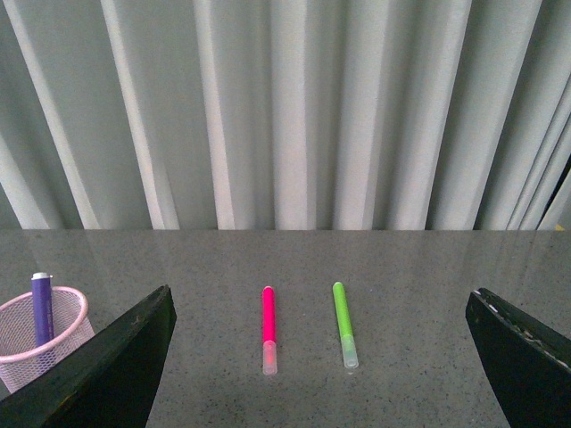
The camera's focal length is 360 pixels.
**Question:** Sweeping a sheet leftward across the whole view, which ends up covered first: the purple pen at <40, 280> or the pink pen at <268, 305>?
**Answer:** The pink pen

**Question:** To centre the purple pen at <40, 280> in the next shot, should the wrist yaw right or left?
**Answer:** Left

